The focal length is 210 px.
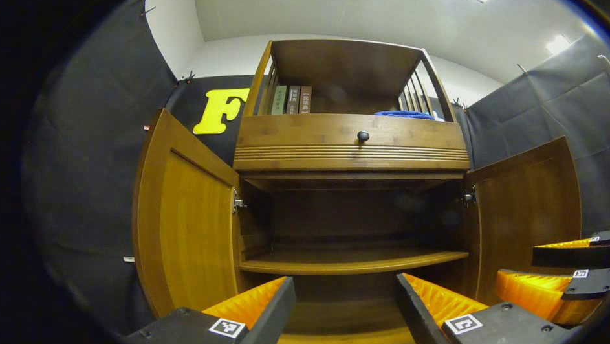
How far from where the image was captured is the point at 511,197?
0.832ft

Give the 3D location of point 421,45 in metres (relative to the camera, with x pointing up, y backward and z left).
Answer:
(1.773, -1.743, -1.288)

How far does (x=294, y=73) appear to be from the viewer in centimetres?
81.5

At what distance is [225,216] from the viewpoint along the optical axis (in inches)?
14.57

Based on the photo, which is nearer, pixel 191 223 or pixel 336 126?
pixel 191 223

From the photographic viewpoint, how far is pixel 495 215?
289 millimetres

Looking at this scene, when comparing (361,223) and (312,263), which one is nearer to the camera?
(312,263)

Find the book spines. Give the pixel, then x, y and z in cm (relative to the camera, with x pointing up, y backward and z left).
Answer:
(290, 100), at (31.6, -76.3, 6.4)

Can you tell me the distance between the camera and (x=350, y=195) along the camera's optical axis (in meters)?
0.724

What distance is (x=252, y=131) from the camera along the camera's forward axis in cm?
46.5

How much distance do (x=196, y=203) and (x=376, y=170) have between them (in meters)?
0.347

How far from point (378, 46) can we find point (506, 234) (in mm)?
802

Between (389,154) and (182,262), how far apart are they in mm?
438

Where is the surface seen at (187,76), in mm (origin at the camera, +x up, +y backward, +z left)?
(724, -1102, 833)

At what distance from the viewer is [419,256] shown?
0.418 meters

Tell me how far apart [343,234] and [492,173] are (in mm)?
537

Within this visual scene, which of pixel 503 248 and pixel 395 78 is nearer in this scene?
pixel 503 248

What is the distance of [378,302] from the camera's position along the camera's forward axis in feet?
2.120
